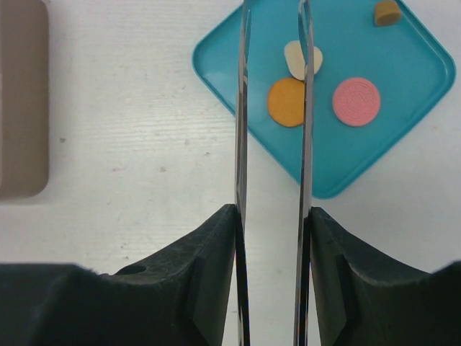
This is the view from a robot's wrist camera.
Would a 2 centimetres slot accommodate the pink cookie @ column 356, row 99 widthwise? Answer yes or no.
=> No.
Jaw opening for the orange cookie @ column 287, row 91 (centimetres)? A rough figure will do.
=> 3 centimetres.
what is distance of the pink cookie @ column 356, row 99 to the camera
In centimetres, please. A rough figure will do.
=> 29 centimetres.
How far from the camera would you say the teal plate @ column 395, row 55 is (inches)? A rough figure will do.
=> 12 inches.
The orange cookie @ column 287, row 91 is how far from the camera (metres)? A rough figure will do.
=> 0.28 metres.
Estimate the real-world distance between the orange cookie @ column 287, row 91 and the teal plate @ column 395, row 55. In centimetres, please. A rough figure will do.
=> 11 centimetres.
